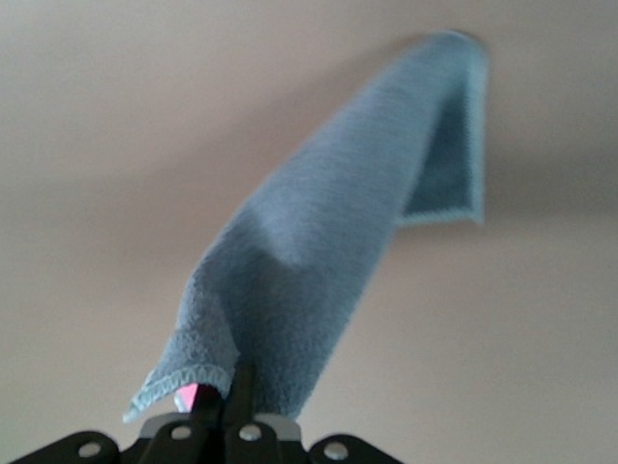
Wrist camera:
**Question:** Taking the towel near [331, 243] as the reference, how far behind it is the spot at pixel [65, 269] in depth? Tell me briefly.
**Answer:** 24.4 cm.

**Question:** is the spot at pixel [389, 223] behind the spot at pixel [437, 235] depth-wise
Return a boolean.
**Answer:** false

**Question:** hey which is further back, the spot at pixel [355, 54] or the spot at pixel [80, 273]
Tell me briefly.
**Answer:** That would be the spot at pixel [80, 273].

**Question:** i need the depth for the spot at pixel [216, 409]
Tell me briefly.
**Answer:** 13.2 cm or so.

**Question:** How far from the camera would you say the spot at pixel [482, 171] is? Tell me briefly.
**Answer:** Roughly 32.9 cm from the viewpoint.

